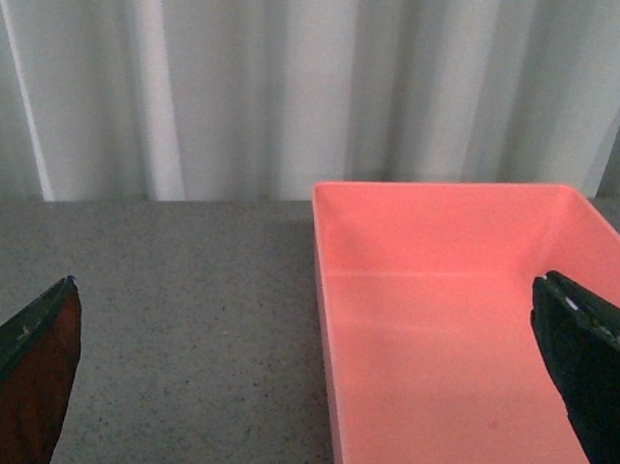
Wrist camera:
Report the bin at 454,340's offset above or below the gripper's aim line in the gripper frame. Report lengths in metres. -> 0.297 metres down.
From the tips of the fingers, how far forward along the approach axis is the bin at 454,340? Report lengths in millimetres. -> About 258 millimetres.
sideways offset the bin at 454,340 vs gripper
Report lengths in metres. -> 0.169 metres to the right.
